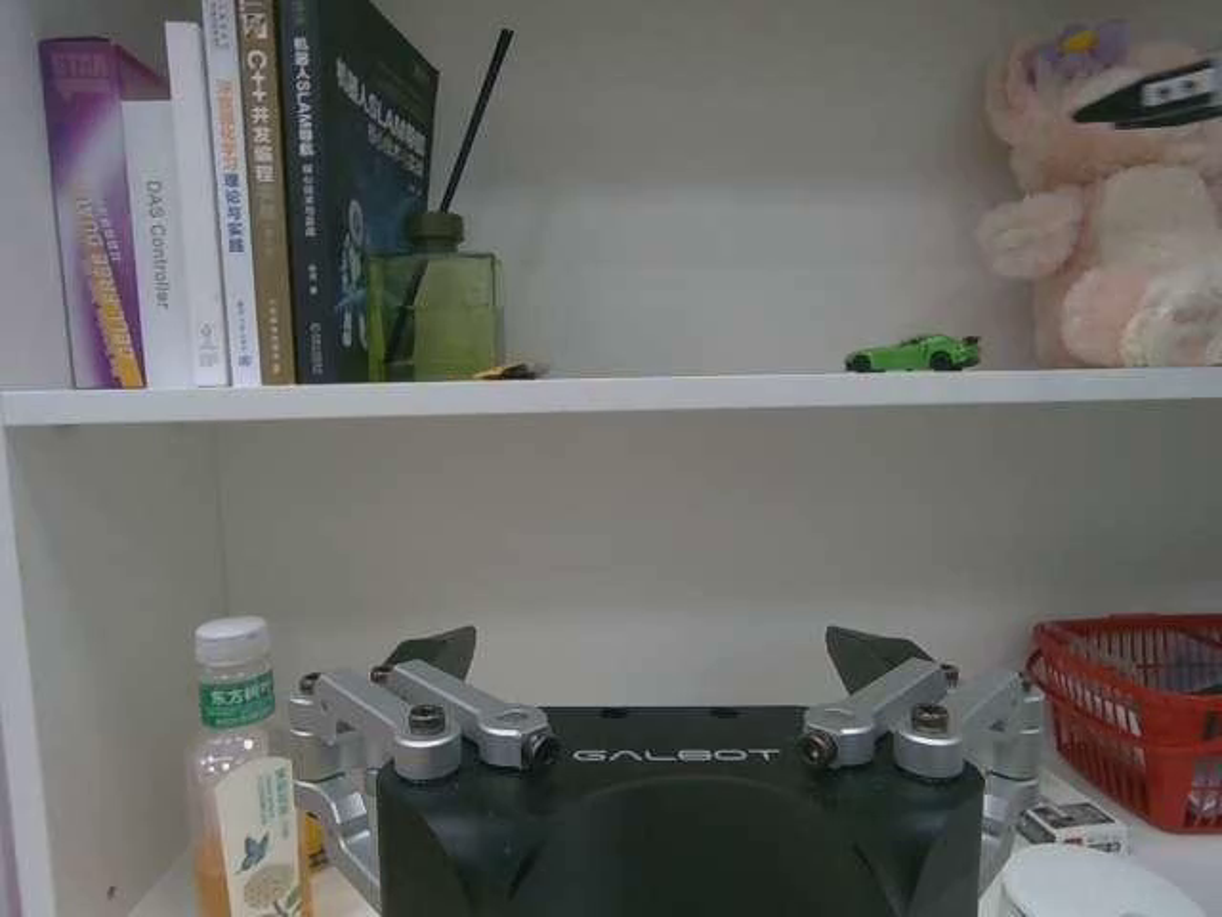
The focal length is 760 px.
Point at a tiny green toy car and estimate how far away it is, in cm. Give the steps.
Location: (930, 352)
Opposite edges: (854, 353), (978, 353)
Size in the image = 978 - 854 = 124 px
True size ≈ 7.5 cm
Distance = focal length × true size / size in the image = 760 × 7.5 / 124 = 46.0 cm
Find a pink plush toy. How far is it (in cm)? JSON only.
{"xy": [1114, 230], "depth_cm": 54.4}
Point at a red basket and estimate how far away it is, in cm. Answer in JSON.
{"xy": [1131, 686], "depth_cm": 55.6}
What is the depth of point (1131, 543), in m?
0.705
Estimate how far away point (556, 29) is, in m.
0.619
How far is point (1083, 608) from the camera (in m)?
0.708
